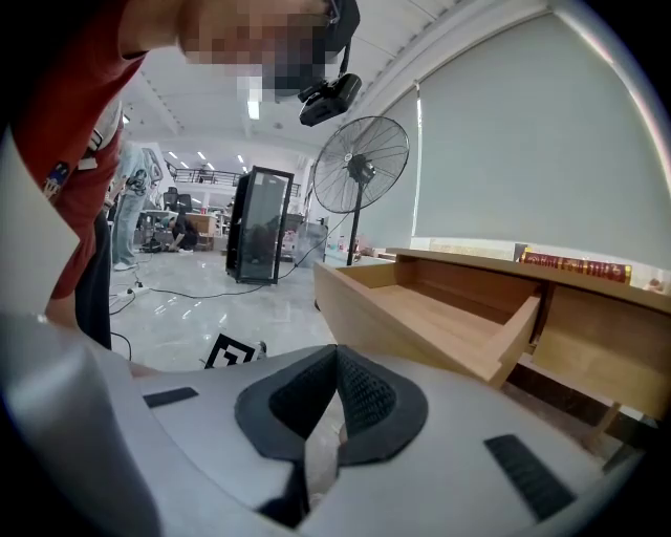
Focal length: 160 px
distance camera the spot at (x=209, y=148)
(Unit: m) A rough figure will do.
3.3 metres.
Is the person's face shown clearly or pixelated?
It is pixelated
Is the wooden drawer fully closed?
No, it's open
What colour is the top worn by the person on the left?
Red
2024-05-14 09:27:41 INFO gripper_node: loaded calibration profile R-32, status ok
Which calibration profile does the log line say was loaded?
R-32
